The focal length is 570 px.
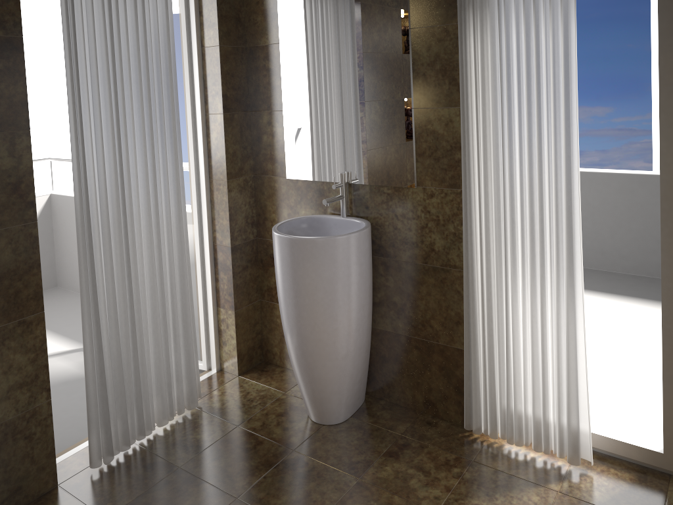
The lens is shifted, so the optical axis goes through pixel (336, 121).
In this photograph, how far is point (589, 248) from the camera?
15.2 feet

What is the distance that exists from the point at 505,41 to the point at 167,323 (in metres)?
1.98

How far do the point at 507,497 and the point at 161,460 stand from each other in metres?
1.41

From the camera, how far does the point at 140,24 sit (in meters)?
2.55

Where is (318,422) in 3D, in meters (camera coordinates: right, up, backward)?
(-0.08, -1.38, -2.61)

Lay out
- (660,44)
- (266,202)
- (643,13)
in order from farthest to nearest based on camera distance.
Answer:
1. (643,13)
2. (266,202)
3. (660,44)

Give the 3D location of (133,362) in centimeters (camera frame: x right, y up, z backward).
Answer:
(-89, -106, -250)

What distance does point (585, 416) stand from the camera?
7.30 ft

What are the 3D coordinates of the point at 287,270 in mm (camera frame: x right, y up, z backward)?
(-214, -651, -2487)

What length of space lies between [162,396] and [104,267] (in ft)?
2.31

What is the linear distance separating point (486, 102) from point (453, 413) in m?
1.42

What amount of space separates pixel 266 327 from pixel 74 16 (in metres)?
1.95

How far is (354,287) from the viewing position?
2485 mm

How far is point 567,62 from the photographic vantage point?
2.13 metres

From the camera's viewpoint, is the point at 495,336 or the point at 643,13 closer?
the point at 495,336

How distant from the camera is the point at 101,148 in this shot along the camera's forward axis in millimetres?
2373

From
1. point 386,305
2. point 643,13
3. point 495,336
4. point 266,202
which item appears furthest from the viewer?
point 643,13

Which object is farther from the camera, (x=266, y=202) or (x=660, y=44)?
(x=266, y=202)

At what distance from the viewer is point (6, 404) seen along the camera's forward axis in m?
2.11

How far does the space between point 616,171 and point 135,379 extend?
378cm

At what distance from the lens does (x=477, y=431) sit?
243cm

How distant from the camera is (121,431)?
2.43m

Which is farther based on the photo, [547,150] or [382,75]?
[382,75]
